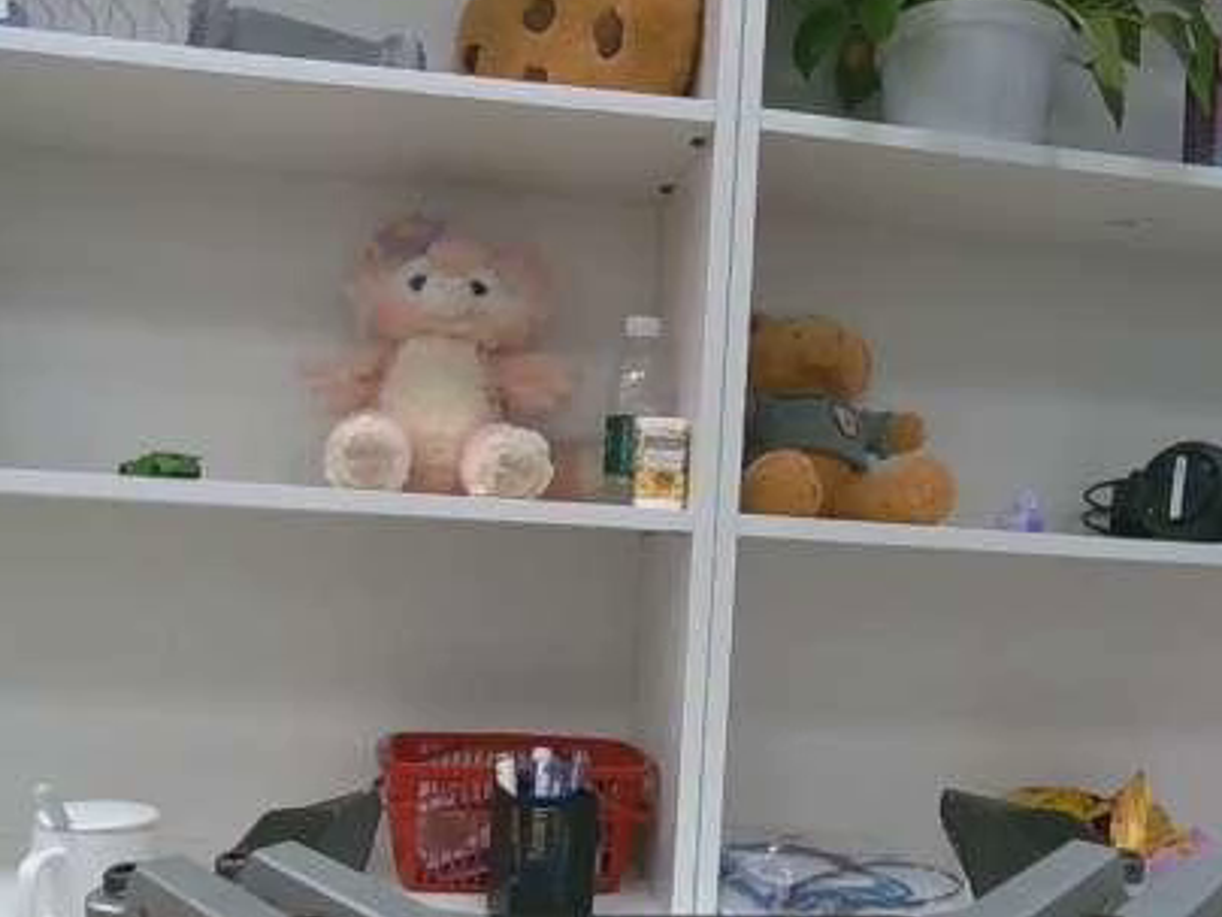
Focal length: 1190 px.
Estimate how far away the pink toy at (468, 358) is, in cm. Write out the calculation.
Real span ~ 19.2 cm
Opposite edges: (354, 351), (565, 364)
Span in pixels = sqrt((565 - 354)**2 + (364 - 351)**2) = 211 px
Depth = focal length * real span / span in pixels = 1190 * 19.2 / 211 = 108.3 cm
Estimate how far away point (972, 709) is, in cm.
128.6
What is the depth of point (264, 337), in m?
1.173
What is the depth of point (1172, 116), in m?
1.298
